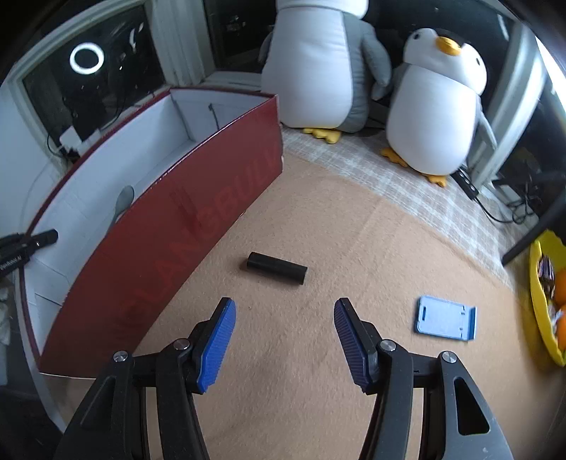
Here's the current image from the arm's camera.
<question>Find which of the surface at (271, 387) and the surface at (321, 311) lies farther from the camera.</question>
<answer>the surface at (321, 311)</answer>
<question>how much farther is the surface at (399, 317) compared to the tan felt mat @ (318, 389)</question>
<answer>about 23 mm</answer>
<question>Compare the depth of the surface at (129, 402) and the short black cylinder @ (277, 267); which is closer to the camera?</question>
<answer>the surface at (129, 402)</answer>
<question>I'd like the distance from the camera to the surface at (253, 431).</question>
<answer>about 130 mm</answer>
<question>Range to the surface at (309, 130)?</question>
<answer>about 291 mm</answer>
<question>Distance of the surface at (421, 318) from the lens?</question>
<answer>about 162 mm</answer>
